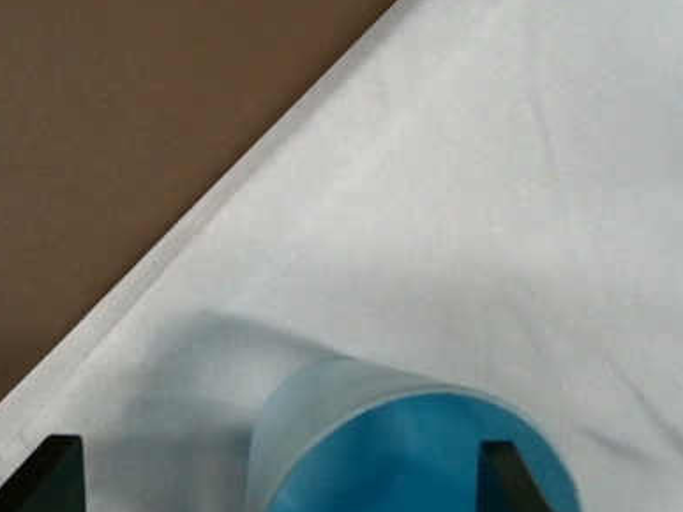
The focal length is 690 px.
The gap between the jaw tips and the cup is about 6.5 centimeters.
